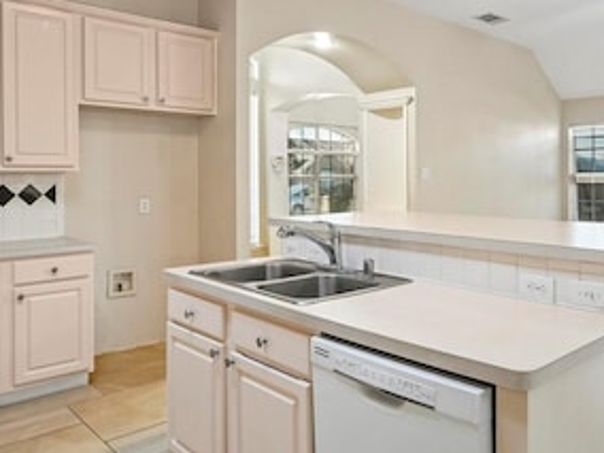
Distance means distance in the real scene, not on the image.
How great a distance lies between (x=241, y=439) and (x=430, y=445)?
89 centimetres

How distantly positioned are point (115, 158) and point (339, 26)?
6.49ft

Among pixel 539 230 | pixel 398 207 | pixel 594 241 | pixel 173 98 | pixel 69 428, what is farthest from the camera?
pixel 398 207

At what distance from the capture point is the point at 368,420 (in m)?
1.41

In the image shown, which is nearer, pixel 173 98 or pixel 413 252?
pixel 413 252

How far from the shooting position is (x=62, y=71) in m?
3.43

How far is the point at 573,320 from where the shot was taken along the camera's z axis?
1431 millimetres

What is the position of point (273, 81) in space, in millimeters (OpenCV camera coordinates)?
(-277, -1626, 6001)

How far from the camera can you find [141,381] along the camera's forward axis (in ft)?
11.7

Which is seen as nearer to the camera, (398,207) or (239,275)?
(239,275)

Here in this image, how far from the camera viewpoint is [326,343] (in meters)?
1.55

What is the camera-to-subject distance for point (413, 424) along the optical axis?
1.29 metres

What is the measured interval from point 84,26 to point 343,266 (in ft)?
7.73

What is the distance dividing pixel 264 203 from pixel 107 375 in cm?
296

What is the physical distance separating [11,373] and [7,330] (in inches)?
9.1

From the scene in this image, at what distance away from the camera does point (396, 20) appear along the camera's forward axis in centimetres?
469

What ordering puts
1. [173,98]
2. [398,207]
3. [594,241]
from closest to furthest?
1. [594,241]
2. [173,98]
3. [398,207]

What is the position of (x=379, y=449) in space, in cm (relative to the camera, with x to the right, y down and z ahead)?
(20, 54, 138)

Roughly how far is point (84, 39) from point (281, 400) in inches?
108

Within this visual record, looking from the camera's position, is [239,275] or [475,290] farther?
[239,275]

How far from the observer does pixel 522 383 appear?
1083mm

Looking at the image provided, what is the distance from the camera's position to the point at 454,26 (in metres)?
5.23

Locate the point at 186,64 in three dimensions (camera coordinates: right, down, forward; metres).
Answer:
(-0.77, -1.14, 3.83)
